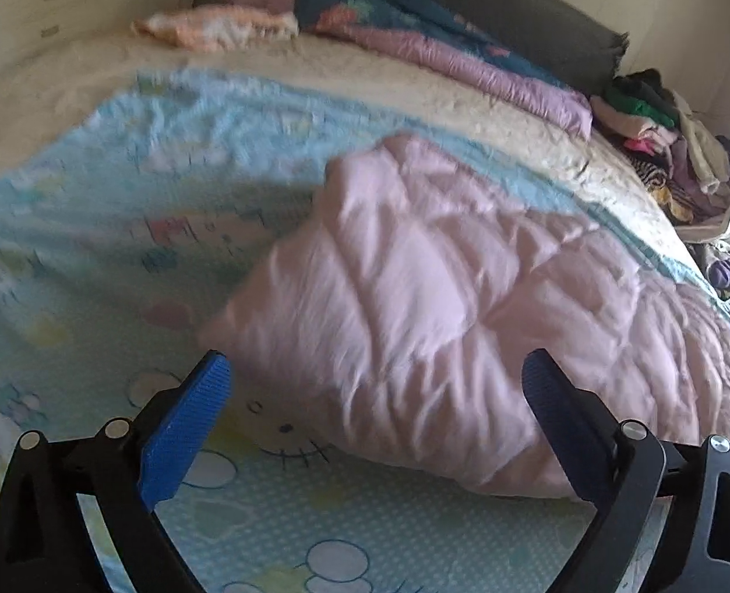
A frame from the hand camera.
The distance from pixel x=86, y=382 to the pink quilt located at x=461, y=304 is 22.6 centimeters.
The grey headboard located at x=519, y=14 has a depth from the camera of 134.0 centimeters.
Seen from the camera, of the small peach cloth located at x=212, y=29 and pixel x=550, y=296 the further one is the small peach cloth located at x=212, y=29.
